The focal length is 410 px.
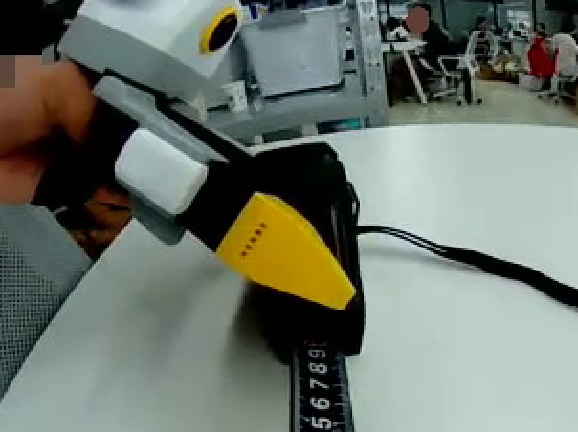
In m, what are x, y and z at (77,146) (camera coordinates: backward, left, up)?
(-0.168, 0.097, 0.037)

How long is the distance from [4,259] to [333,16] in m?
1.063

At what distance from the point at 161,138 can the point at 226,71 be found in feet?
3.672

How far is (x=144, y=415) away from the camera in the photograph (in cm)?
16.6

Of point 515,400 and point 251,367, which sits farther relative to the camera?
point 251,367

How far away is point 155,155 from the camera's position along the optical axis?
15.7cm

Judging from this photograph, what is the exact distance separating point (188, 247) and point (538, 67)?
531.3 cm

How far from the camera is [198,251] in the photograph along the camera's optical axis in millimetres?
305

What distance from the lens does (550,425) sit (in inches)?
4.64

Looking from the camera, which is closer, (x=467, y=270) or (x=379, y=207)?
(x=467, y=270)

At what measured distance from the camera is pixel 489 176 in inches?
13.45

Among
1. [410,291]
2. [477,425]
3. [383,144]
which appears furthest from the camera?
[383,144]

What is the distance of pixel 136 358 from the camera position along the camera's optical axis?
0.676 ft

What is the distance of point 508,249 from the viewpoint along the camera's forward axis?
0.759 ft

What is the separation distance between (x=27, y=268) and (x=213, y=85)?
1007 millimetres

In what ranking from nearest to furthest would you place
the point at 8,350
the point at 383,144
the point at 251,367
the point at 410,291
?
the point at 251,367
the point at 410,291
the point at 8,350
the point at 383,144

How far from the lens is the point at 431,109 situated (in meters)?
3.858

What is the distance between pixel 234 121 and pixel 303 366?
0.945 m

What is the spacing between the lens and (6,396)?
0.648ft

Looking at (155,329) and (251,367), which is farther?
(155,329)

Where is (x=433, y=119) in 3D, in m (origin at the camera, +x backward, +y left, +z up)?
(-3.519, -1.280, 0.946)

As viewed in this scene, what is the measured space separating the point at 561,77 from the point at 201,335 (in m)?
5.191

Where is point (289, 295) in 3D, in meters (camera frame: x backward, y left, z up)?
(-0.171, 0.000, -0.034)
